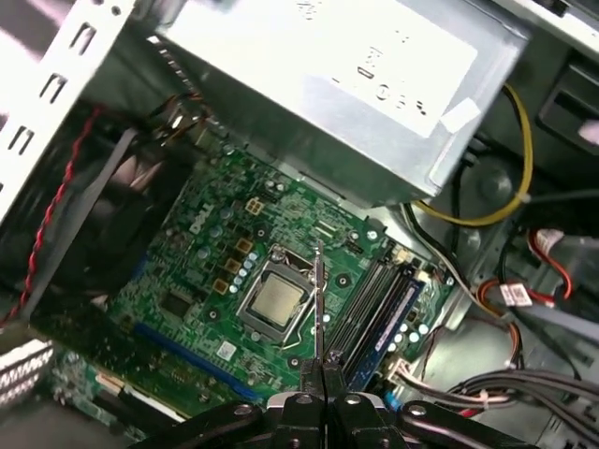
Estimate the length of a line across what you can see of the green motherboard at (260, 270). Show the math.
Actual size ≈ 18.1 cm
Edge pixels: (180, 414), (308, 186)
Size in pixels = √((308 − 180)² + (414 − 186)²) = 261 px
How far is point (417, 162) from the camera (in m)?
0.15
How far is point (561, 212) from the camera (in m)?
0.25
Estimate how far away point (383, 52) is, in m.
0.15
